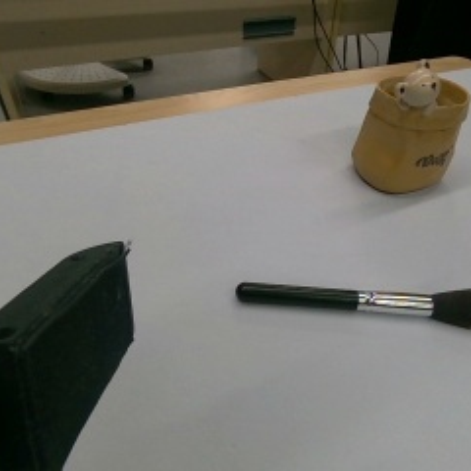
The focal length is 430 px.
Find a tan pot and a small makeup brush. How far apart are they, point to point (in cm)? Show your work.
Tan pot: at (403, 146), depth ≈ 33.2 cm
Small makeup brush: at (454, 307), depth ≈ 25.5 cm
Offset across the image ≈ 11.3 cm
Depth offset = 33.2 − 25.5 = 7.7 cm
Total distance = √(offset across the image² + depth offset²) = √(11.3² + 7.7²) = 13.7 cm
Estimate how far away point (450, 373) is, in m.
0.233
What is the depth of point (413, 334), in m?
0.252
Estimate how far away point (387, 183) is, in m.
0.352
